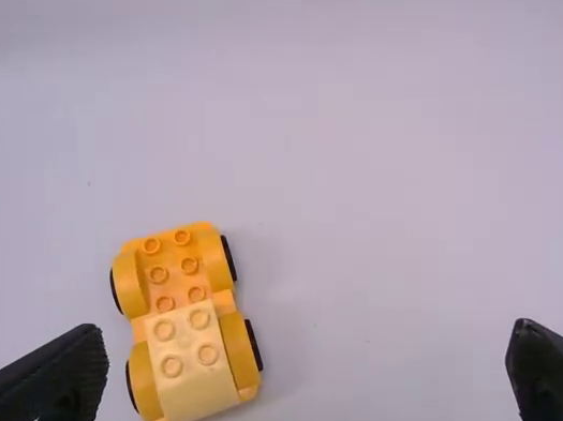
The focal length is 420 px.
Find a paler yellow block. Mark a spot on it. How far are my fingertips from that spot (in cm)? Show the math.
Where the fingertips would meet: pixel (305, 345), depth ≈ 9.5 cm
Paler yellow block: pixel (191, 344), depth ≈ 18.5 cm
Ahead = object depth − fingertip depth = 18.5 − 9.5 = 9.0 cm
Right of the fingertips ≈ -5.0 cm
Down from the fingertips ≈ 3.3 cm
Total distance = √(ahead² + right² + down²) = √(9.0² + (-5.0)² + 3.3²) = 10.8 cm
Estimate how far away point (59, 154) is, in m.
0.263
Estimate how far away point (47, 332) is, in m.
0.218
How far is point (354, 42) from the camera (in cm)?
32.8
